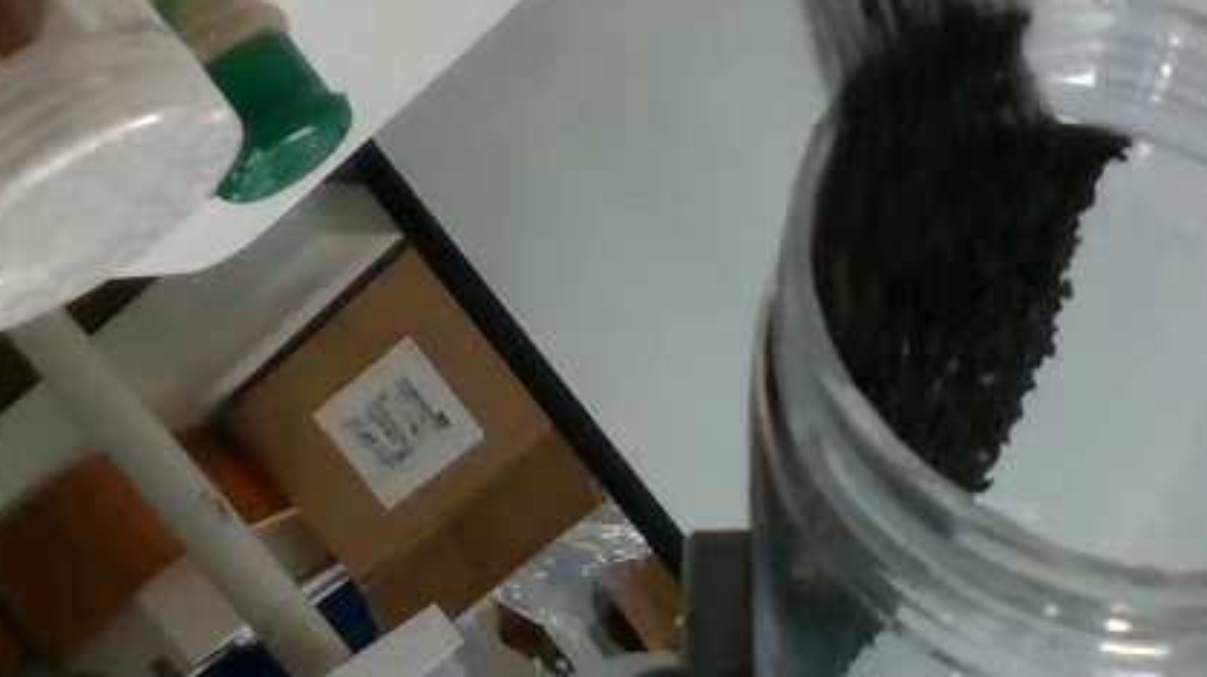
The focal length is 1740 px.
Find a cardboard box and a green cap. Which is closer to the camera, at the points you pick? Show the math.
Cardboard box: at (404, 436), depth: about 131.8 cm
Green cap: at (295, 125), depth: about 39.1 cm
Compare the depths: 39.1 < 131.8
Closer: green cap
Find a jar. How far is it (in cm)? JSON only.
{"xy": [21, 128], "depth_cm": 27.6}
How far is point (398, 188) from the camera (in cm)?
94.5
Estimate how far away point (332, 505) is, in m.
1.345
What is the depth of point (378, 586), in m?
1.347
